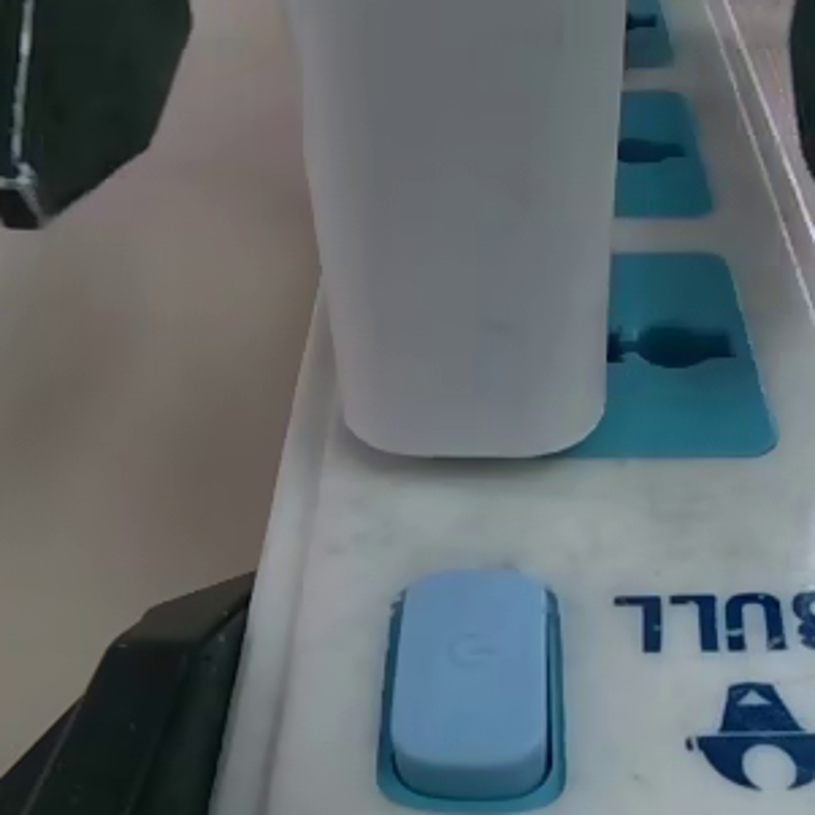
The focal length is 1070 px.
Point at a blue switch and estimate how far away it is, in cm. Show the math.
Location: (475, 680)
Endpoints: (385, 690), (561, 690)
Apparent size = 561 − 385 = 176 px
True size ≈ 1.3 cm
Depth = focal length × true size ÷ apparent size = 1070 × 1.3 ÷ 176 = 7.9 cm
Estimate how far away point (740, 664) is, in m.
0.080
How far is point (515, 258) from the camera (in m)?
0.083
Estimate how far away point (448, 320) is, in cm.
8.6
